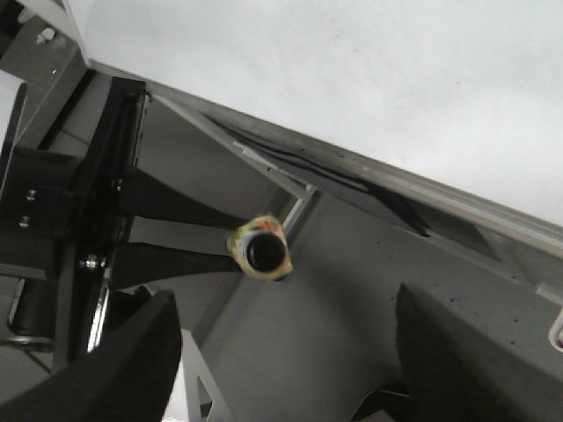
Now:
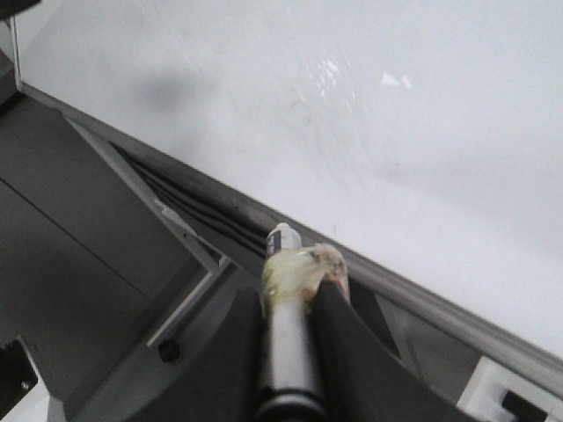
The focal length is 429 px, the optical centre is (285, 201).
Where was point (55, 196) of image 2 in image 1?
[147, 157]
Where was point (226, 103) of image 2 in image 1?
[271, 47]
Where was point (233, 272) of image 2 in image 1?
[320, 197]
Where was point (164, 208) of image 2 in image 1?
[244, 149]
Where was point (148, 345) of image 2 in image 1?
hidden
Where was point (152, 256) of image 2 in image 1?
[244, 193]
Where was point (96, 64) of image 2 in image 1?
[145, 30]
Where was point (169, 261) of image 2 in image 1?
[260, 195]
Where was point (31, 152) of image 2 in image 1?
hidden
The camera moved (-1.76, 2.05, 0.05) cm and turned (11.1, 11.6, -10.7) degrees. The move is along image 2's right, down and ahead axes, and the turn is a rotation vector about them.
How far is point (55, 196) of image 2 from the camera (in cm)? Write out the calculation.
In image 1: (147, 157)
Lens distortion: small
With the camera's turn undone = (147, 157) rotated by (-11.1, -11.6, 10.7) degrees = (49, 204)
Shift in y = 204 - 196 = 8 px, too small to triangulate
Depth ~ 100.1 cm
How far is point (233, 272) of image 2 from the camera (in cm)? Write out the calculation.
In image 1: (320, 197)
Lens distortion: small
With the camera's turn undone = (320, 197) rotated by (-11.1, -11.6, 10.7) degrees = (225, 279)
Shift in x = 225 - 233 = -8 px, too small to triangulate
Depth ~ 145.9 cm
